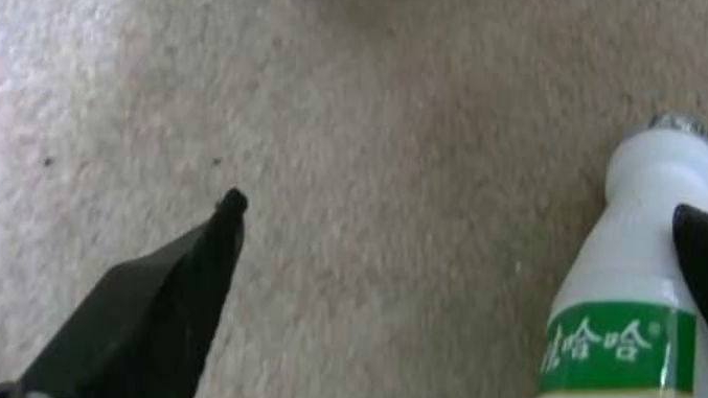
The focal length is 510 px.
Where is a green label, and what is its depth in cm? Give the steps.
Pixel: (604, 345)
Opposite edges: (547, 347), (694, 347)
Apparent size = 694 − 547 = 147 px
Physical size ≈ 3.1 cm
Distance = focal length × physical size / apparent size = 510 × 3.1 / 147 = 10.8 cm
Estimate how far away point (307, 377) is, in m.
0.16
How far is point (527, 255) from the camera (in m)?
0.17
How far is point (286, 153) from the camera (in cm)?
18.8
